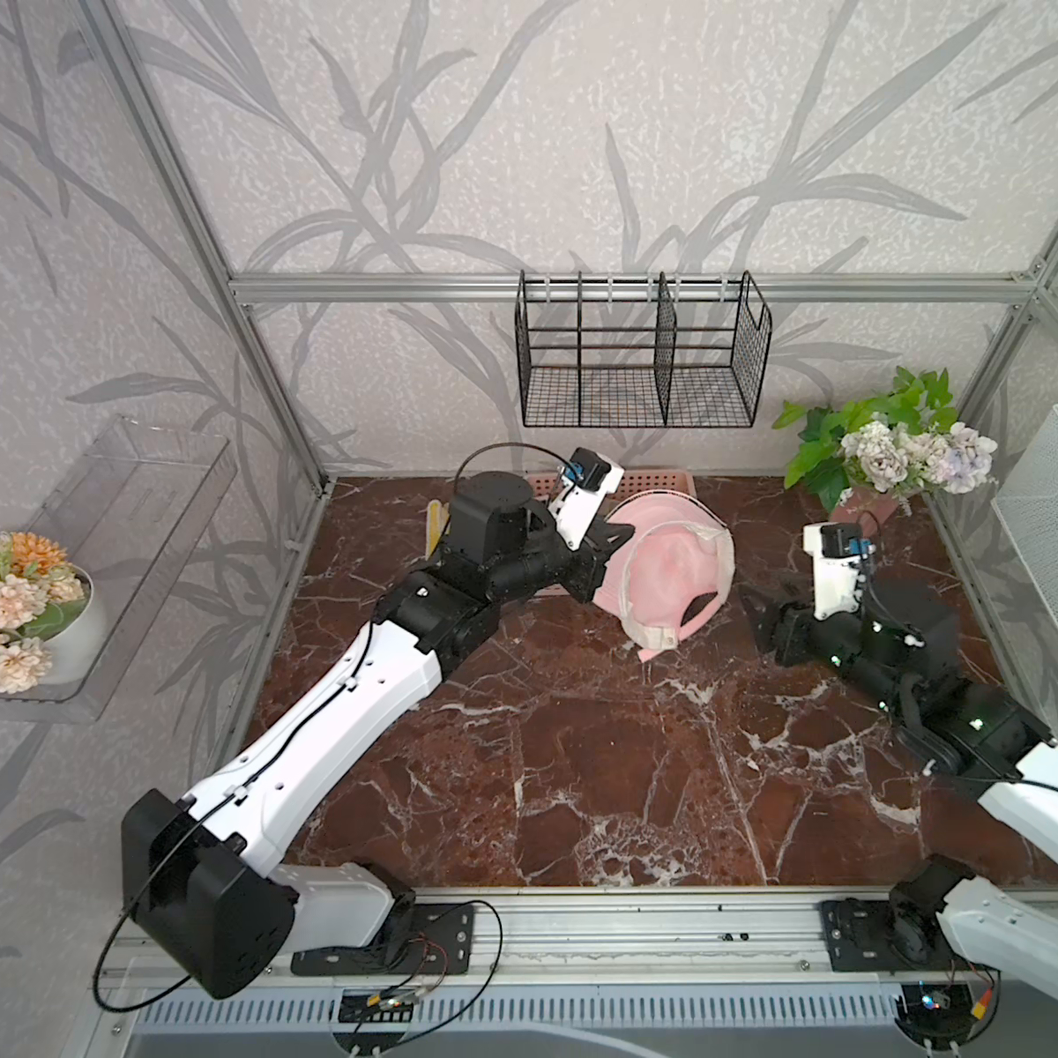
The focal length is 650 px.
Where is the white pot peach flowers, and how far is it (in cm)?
(13, 614), 51.5 cm
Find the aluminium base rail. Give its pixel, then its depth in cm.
(598, 934), 76.6 cm
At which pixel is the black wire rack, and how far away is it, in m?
(595, 352), 1.075 m
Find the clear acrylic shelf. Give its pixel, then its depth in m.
(133, 510), 0.753 m
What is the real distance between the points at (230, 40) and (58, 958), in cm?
103.1
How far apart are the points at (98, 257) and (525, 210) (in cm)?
51.5
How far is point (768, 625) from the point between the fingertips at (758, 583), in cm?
8.9
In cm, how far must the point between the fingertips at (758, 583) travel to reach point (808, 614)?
10.6
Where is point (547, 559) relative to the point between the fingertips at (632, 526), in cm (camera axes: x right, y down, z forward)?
-8.6, 3.1, -9.5
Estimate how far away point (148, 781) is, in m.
0.822
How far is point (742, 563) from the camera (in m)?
1.099
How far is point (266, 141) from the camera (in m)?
0.824
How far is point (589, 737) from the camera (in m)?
0.910
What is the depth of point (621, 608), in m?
0.784
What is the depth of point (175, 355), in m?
0.878
